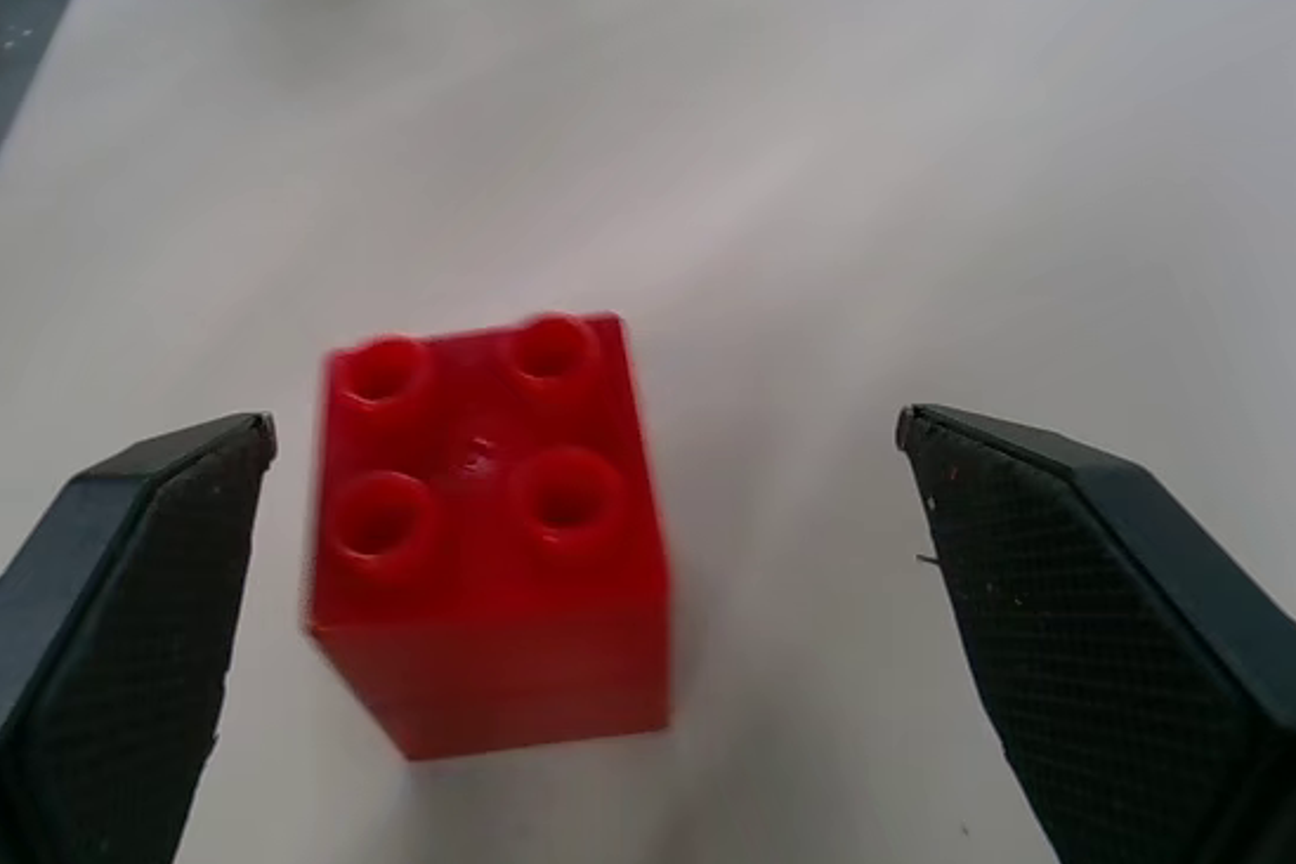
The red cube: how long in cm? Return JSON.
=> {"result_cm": 5.0}
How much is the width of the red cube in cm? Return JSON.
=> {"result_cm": 3.5}
